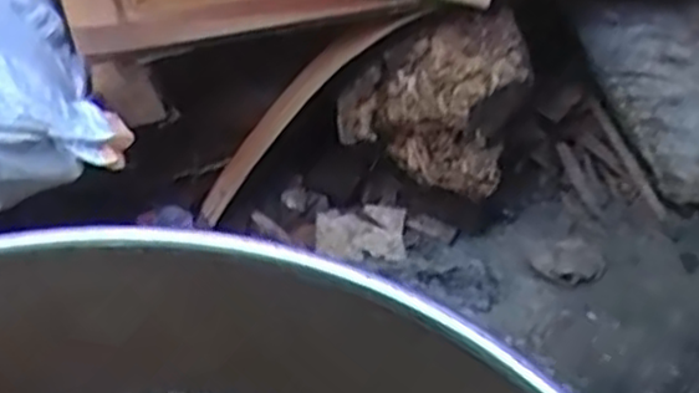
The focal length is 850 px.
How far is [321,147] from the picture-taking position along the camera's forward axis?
1520 mm

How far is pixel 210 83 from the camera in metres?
1.433

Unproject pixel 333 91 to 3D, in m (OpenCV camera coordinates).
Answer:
(-0.026, -0.177, 1.444)

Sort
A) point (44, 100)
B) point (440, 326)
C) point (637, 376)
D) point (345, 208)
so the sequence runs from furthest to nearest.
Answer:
point (345, 208)
point (637, 376)
point (44, 100)
point (440, 326)

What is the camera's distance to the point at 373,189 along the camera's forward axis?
5.276 feet

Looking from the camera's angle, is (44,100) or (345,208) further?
(345,208)

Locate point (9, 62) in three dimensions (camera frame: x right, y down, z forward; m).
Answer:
(-0.475, -0.186, 1.208)

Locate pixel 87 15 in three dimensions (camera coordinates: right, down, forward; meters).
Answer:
(-0.381, -0.263, 1.257)

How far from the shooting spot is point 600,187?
1.673m

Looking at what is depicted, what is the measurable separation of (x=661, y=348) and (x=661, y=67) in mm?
555

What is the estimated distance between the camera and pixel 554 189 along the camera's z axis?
65.23 inches

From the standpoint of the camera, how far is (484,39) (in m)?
1.351

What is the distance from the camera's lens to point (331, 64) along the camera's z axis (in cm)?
138.8

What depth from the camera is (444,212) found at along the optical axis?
153.3 centimetres

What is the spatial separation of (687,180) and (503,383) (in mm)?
1198

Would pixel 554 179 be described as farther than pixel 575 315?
Yes

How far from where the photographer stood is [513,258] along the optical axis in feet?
5.107

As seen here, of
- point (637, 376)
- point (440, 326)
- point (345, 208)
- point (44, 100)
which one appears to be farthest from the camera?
point (345, 208)

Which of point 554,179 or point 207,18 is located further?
point 554,179

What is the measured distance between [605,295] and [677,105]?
37.6 cm

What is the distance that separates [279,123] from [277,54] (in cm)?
14.7

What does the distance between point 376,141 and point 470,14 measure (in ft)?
0.859

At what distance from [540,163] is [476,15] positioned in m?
0.459
